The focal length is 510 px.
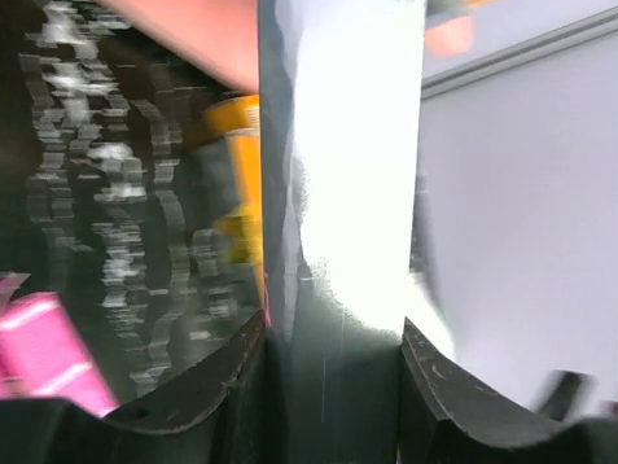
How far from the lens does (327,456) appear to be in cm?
10.8

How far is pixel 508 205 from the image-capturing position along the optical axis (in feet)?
2.667

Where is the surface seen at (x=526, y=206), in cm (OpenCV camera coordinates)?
(35.2, -4.1, 79.6)

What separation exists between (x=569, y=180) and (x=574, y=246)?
10.4 centimetres

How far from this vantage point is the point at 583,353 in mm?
714

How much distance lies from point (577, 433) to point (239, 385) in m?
0.063

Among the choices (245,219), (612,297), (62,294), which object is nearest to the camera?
(62,294)

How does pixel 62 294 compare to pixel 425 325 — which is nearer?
pixel 62 294

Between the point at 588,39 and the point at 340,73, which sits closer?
the point at 340,73

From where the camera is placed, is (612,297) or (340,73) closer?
(340,73)

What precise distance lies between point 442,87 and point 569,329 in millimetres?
468

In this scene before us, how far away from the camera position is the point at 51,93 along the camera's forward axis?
33.7 centimetres

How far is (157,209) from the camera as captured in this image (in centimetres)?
38.4

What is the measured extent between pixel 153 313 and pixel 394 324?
284 mm

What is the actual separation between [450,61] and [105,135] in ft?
2.226

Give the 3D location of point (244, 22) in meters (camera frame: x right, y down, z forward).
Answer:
(-0.058, -0.190, 0.475)

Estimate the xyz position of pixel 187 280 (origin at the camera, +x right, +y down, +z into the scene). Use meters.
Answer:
(-0.093, 0.038, 0.392)

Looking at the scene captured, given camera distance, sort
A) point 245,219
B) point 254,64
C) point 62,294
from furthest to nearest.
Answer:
point 254,64 → point 245,219 → point 62,294

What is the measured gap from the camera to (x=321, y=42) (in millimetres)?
99

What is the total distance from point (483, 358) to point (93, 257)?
65.5 centimetres

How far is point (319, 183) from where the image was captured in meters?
0.104

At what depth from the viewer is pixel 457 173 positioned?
872 millimetres

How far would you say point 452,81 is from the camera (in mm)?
892
